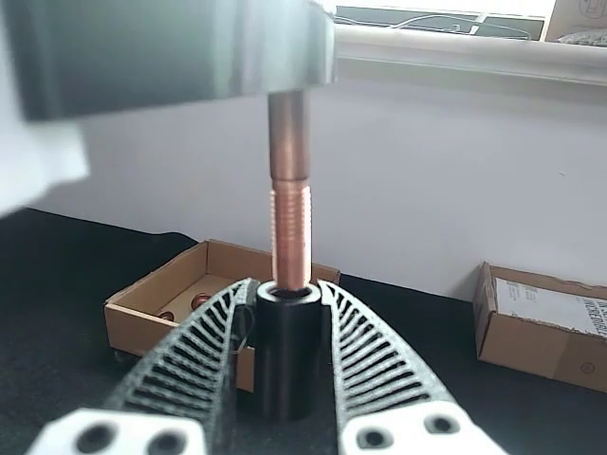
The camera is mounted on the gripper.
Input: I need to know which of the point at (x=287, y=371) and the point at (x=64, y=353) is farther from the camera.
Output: That's the point at (x=64, y=353).
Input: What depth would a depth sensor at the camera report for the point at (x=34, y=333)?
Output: Close to 37.5 cm.
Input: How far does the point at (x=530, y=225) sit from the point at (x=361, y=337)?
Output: About 40.9 cm apart.
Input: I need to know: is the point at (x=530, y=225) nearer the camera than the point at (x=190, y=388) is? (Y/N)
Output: N
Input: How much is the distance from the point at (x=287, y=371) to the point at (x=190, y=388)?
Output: Around 3.8 cm, point to point.
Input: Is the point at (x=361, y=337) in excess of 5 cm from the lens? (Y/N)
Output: Y
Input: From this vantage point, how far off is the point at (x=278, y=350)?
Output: Roughly 12.0 cm from the viewpoint.
